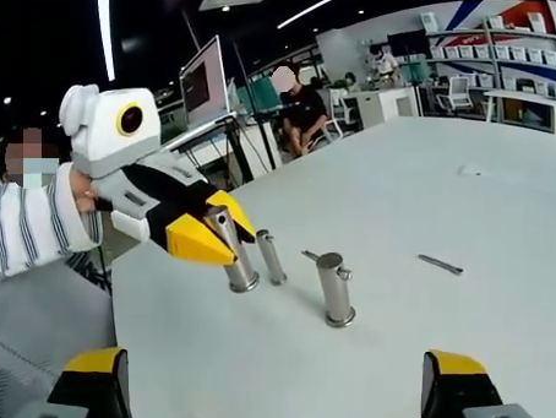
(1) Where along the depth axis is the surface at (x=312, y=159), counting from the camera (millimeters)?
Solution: 681 millimetres
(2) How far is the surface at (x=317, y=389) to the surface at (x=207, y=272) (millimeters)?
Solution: 225 millimetres
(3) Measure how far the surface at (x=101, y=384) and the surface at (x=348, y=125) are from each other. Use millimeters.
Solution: 3772 millimetres
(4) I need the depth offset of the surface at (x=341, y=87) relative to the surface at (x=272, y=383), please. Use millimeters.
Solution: 3431 millimetres
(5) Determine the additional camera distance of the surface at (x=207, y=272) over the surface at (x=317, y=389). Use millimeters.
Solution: 182 millimetres
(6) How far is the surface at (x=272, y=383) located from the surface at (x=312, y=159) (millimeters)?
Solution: 588 millimetres
